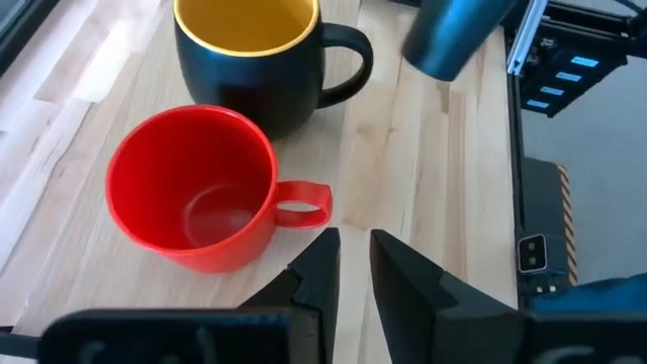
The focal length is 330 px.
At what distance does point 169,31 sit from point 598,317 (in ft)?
1.974

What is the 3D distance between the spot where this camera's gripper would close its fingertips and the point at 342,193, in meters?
0.326

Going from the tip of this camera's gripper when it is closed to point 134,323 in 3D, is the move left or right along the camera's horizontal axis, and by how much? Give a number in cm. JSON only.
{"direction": "left", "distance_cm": 3.1}

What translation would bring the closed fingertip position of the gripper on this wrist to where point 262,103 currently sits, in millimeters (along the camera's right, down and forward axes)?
(-52, -73, 103)

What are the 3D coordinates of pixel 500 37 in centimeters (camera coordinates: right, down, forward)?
(31.9, -27.1, 59.2)

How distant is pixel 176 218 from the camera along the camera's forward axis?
238mm

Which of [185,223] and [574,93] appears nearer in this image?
[185,223]

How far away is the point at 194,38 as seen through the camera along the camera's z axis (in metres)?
0.183

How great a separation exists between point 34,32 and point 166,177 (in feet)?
1.535

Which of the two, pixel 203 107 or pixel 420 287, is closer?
pixel 420 287

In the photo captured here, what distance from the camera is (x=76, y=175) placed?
1.324 ft

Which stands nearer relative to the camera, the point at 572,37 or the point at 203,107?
the point at 203,107

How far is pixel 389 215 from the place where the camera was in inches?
16.95

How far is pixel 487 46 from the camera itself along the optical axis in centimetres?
57.9

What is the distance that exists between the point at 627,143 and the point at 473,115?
169.8 centimetres

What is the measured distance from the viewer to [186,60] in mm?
201

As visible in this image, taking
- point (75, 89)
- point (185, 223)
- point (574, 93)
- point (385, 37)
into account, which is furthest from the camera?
point (574, 93)

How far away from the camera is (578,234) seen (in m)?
1.389

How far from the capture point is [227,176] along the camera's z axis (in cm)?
25.3

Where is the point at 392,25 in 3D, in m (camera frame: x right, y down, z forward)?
(0.116, -0.281, 0.569)

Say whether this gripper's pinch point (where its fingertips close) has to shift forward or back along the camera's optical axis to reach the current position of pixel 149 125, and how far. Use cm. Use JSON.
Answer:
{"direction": "forward", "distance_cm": 7.1}

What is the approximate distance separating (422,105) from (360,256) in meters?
0.259

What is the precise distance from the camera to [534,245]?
397mm

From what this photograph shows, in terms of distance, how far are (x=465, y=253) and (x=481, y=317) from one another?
0.417 metres

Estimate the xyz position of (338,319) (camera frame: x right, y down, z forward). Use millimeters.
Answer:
(14, 152, 375)

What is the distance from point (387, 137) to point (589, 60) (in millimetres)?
465

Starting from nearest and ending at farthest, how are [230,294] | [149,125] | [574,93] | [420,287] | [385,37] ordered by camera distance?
[420,287] < [149,125] < [230,294] < [385,37] < [574,93]
